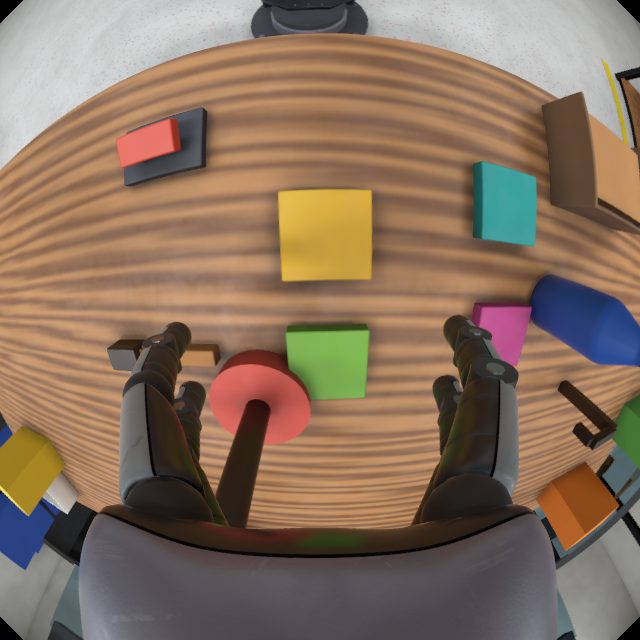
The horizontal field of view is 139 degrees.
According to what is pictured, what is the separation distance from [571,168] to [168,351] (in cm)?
37.1

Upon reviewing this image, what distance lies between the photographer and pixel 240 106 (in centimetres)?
17.4

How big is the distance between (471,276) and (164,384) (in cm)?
26.4

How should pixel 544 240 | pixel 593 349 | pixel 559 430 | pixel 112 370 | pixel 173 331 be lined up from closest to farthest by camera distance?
pixel 173 331
pixel 593 349
pixel 544 240
pixel 112 370
pixel 559 430

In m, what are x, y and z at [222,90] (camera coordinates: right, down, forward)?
(-0.090, -0.213, 0.166)

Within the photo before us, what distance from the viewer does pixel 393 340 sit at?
254 mm

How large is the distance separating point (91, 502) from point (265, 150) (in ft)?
3.30

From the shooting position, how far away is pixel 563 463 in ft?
1.26

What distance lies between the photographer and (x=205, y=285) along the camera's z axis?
23.2 centimetres

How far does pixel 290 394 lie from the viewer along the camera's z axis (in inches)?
9.41

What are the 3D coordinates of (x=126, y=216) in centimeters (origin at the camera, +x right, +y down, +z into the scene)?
(-19.9, -10.6, 20.4)

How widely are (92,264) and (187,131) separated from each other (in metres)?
0.18

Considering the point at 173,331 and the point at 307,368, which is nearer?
the point at 173,331

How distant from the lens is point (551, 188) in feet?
0.62

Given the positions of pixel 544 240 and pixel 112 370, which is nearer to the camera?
pixel 544 240

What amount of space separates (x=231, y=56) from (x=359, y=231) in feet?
0.73

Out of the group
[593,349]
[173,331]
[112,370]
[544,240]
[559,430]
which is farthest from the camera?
[559,430]

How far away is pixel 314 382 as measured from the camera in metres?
0.25

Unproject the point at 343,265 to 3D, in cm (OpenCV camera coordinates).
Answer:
(1.9, -4.4, 21.0)

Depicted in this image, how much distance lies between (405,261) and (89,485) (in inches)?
33.89

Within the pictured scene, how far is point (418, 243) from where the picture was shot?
0.724ft

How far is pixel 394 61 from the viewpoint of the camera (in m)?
0.16
